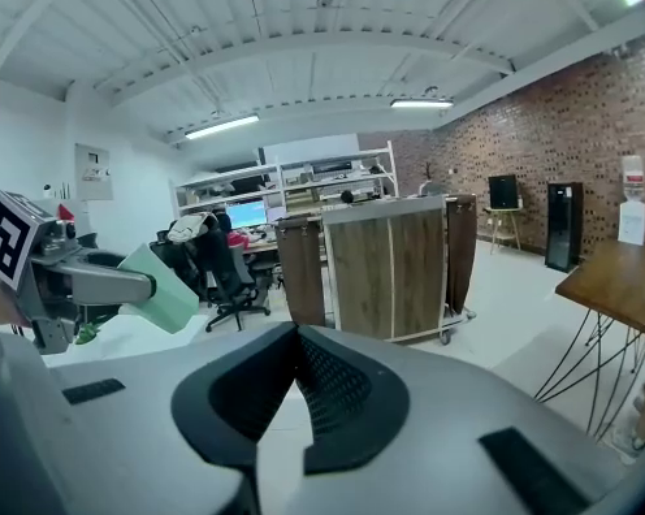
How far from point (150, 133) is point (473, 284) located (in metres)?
4.97

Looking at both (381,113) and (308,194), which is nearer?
(308,194)

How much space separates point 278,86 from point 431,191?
3900 mm

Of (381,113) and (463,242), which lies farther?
(381,113)

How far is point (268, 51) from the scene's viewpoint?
4.009ft

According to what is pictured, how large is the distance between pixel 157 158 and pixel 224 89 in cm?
163.5

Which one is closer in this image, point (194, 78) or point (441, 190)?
point (194, 78)

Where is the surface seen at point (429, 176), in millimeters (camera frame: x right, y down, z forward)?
(2773, -1958, 4458)

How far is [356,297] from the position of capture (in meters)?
1.21

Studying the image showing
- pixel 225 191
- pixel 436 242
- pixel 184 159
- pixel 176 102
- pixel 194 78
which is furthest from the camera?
pixel 225 191

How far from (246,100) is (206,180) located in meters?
1.50

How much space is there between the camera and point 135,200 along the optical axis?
1773mm

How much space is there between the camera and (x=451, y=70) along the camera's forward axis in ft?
6.48

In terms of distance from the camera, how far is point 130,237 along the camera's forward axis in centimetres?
169.0

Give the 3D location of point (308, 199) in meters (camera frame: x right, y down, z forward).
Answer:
(-0.212, -0.932, 3.064)

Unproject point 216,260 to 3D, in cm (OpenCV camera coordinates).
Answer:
(-94.8, 5.0, 162.0)

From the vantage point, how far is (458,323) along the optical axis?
134.3cm

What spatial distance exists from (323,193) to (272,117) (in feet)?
5.28

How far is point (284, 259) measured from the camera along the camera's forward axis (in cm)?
118.1

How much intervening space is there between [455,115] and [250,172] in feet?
13.91

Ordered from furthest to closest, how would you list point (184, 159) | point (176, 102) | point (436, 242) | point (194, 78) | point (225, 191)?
1. point (225, 191)
2. point (184, 159)
3. point (176, 102)
4. point (194, 78)
5. point (436, 242)

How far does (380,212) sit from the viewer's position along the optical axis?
1.07 meters

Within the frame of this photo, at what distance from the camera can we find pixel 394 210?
3.515 ft
